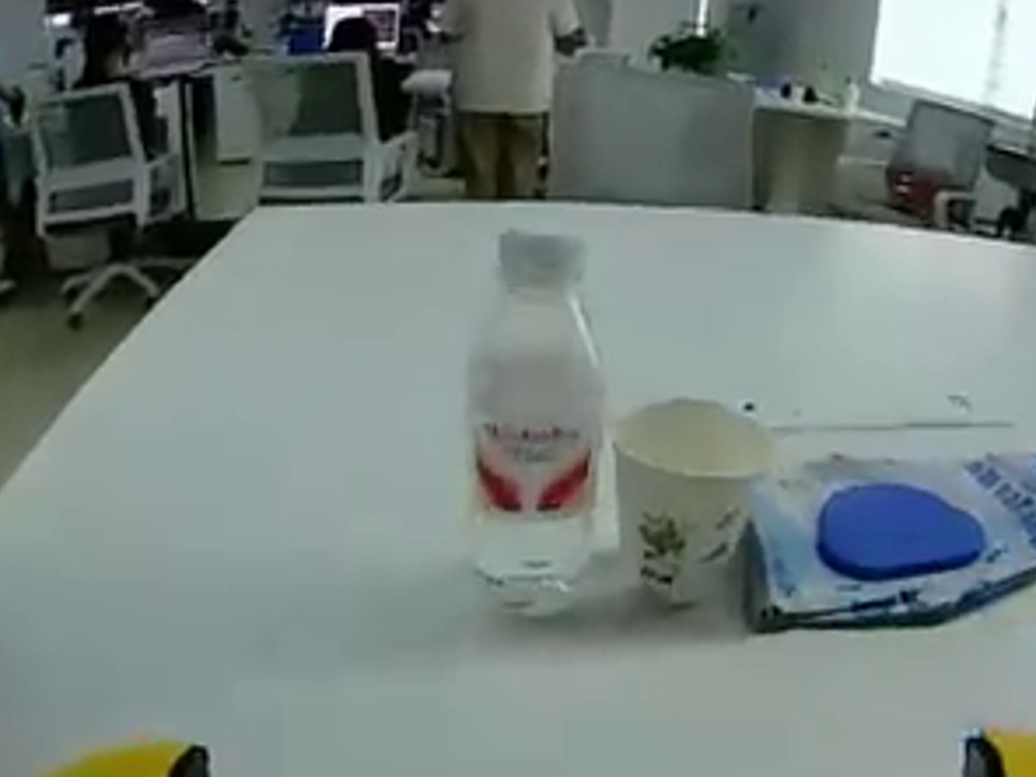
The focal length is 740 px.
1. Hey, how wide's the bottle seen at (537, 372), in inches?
Approx. 2.0in.
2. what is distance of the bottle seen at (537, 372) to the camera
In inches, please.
Approx. 10.7in.
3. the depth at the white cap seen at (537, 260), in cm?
Approx. 25.7cm.
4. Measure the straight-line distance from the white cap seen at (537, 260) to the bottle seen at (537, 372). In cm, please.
Approx. 4.2cm.
